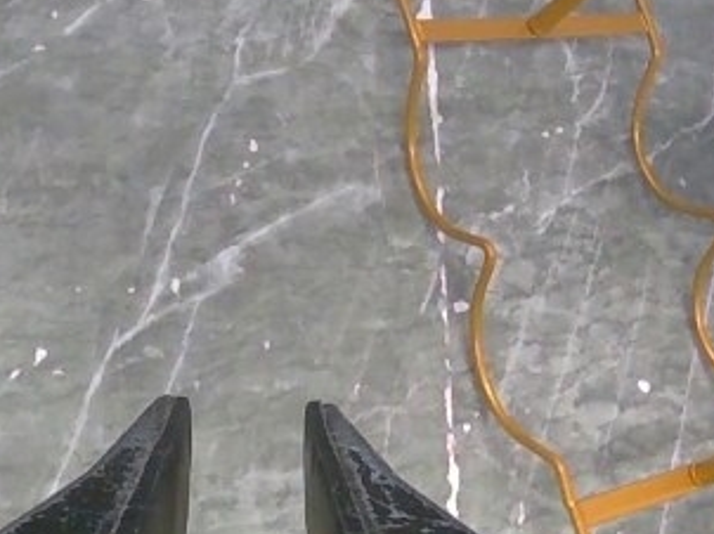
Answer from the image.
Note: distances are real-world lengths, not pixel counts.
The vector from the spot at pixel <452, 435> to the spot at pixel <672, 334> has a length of 15.3 centimetres.
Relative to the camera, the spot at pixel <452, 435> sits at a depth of 43.9 centimetres.
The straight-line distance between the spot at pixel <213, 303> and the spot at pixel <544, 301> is 17.8 centimetres.
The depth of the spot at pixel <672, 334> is 51.7 centimetres.
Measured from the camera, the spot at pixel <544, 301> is 48.7 centimetres away.
